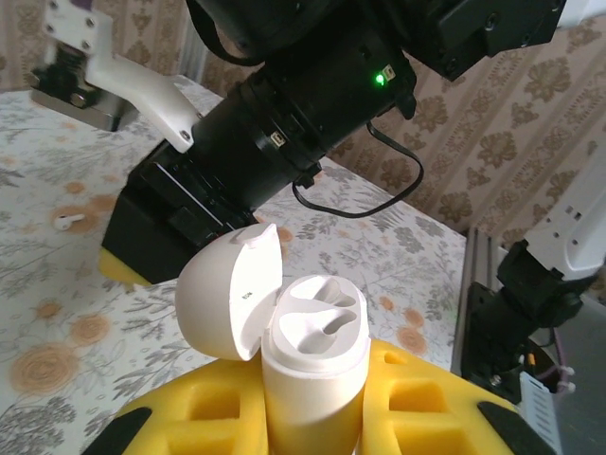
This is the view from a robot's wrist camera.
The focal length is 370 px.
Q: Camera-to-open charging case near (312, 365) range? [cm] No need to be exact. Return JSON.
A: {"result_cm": 6}
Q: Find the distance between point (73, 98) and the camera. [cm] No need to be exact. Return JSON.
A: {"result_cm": 16}
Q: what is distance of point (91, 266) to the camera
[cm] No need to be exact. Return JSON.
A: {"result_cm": 35}
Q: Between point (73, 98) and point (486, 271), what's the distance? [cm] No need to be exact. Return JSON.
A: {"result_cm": 64}
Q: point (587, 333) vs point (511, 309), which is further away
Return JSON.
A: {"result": "point (587, 333)"}
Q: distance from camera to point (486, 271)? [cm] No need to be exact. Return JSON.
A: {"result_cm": 64}
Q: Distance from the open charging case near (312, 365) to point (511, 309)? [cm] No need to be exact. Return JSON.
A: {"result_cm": 47}
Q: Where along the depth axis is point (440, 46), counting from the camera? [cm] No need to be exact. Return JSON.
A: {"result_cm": 15}
